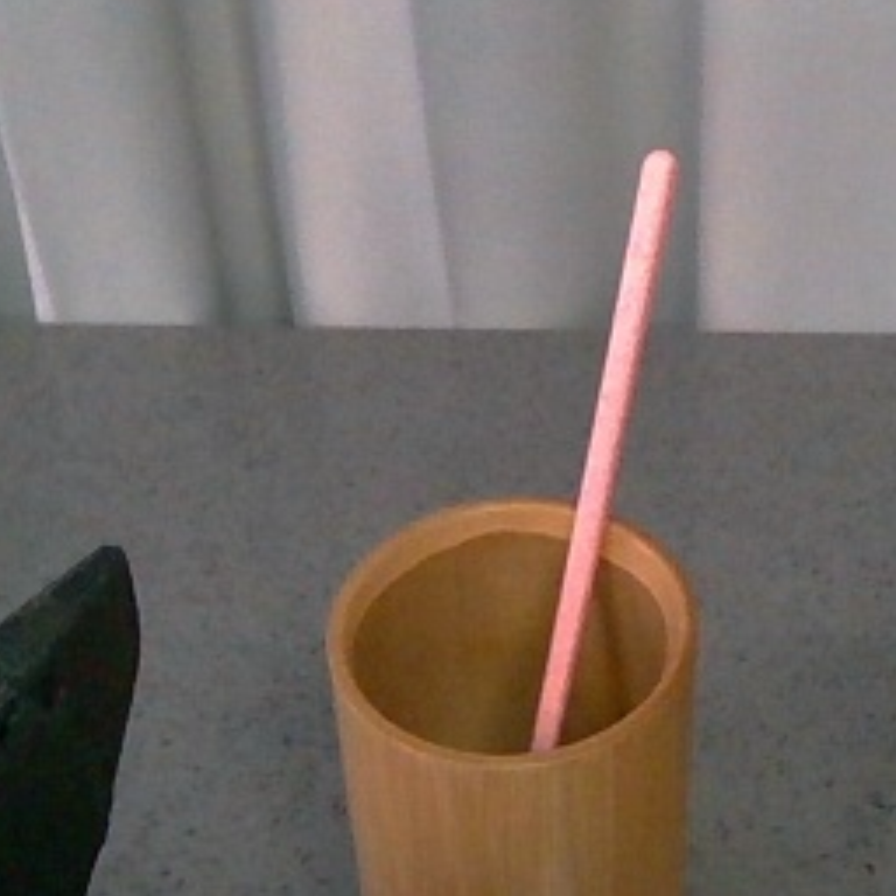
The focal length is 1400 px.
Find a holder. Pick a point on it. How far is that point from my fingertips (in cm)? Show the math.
Where the fingertips would meet: at (678, 589), depth ≈ 10.0 cm
Holder: at (505, 838), depth ≈ 28.3 cm
Forward = object depth - fingertip depth = 28.3 - 10.0 = 18.3 cm
Right of the fingertips ≈ -2.1 cm
Down from the fingertips ≈ 9.2 cm
Distance = sqrt(forward^2 + right^2 + down^2) = sqrt(18.3^2 + (-2.1)^2 + 9.2^2) = 20.6 cm
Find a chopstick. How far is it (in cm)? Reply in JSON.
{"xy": [603, 442], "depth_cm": 32.4}
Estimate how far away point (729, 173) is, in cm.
61.7
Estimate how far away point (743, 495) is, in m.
0.55
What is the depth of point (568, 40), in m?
0.60
